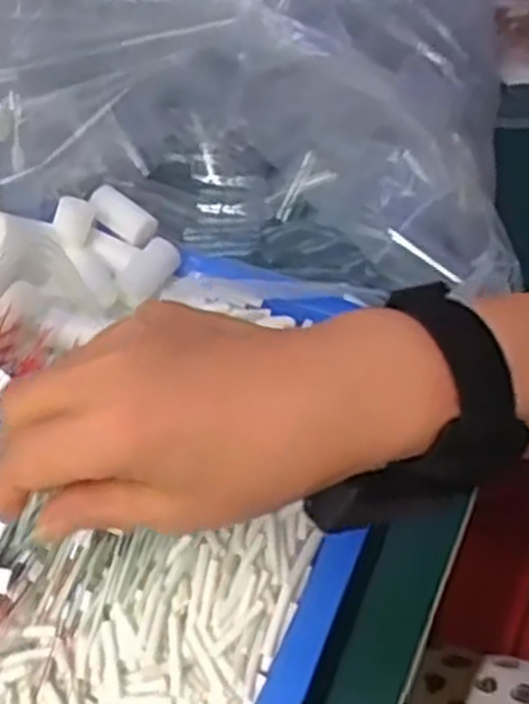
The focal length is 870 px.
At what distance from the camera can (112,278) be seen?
477 mm

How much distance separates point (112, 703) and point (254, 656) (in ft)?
0.203

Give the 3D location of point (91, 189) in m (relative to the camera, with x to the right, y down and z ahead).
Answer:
(-0.107, -0.101, 0.527)

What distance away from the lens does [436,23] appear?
21.27 inches

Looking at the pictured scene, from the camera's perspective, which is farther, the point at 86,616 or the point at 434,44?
the point at 434,44

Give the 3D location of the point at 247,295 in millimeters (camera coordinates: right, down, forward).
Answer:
(-10, -32, 486)

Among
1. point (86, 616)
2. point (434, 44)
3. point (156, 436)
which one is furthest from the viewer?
point (434, 44)

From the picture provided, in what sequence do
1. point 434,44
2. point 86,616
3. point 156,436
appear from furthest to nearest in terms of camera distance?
point 434,44 → point 86,616 → point 156,436

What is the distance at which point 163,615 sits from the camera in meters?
0.377

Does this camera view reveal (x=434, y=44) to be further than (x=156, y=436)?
Yes

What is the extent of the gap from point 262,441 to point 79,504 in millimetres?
76

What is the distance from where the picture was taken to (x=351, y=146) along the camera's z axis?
50.6 centimetres

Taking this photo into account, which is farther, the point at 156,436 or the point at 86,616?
the point at 86,616

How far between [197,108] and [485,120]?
0.175m

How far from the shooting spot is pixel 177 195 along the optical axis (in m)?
0.532

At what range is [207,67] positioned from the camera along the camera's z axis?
501 mm

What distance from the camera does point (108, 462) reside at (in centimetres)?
28.7

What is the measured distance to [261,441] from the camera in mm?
285

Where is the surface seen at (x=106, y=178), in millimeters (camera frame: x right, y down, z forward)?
(-98, -107, 527)

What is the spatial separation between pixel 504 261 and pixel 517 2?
25.3 cm

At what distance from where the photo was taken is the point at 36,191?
1.581 feet

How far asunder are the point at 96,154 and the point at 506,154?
0.301 metres

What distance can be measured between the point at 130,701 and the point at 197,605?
4.7cm
